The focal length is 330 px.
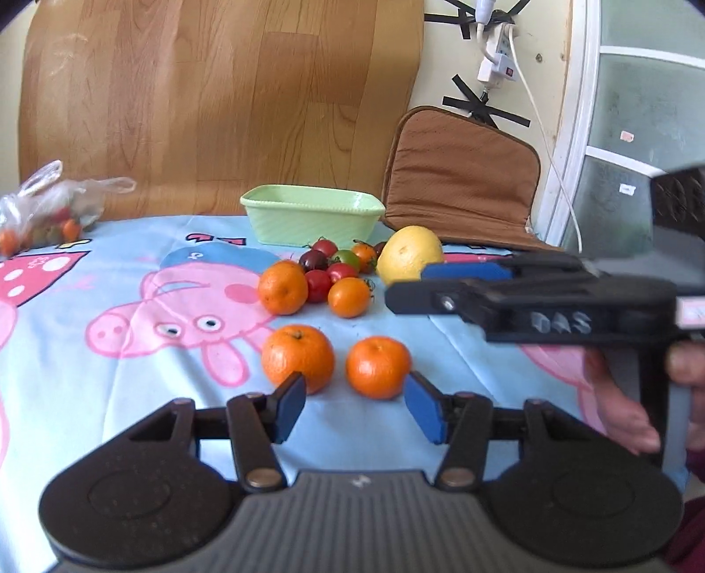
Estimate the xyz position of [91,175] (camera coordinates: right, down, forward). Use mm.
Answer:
(-479, -227, 402)

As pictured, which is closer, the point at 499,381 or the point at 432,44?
the point at 499,381

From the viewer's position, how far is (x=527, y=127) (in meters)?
0.599

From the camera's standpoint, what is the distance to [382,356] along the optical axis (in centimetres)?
17.9

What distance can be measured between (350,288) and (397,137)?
41.2cm

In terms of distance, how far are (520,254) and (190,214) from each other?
492mm

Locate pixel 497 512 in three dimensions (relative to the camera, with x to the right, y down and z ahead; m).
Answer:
(0.025, 0.038, 0.047)

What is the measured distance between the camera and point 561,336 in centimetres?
10.4

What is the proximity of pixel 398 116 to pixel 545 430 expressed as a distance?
577mm

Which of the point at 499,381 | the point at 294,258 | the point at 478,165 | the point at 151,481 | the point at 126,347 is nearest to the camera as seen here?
the point at 151,481

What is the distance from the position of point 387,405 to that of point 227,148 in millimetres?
486

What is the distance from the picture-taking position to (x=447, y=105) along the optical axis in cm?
53.3

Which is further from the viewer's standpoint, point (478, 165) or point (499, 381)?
point (478, 165)

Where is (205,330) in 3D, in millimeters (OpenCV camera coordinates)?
(-109, 19, 212)

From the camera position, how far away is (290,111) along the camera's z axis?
0.462 m

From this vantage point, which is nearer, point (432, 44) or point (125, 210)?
point (125, 210)

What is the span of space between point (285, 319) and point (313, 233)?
6.02 inches

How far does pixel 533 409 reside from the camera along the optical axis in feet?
0.279

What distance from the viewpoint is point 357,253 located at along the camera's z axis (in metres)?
0.322

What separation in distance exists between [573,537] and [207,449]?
0.146 m

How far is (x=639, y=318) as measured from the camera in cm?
8.6

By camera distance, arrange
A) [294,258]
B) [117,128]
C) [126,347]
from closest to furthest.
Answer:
1. [126,347]
2. [294,258]
3. [117,128]

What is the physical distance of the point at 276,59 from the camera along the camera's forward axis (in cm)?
39.9
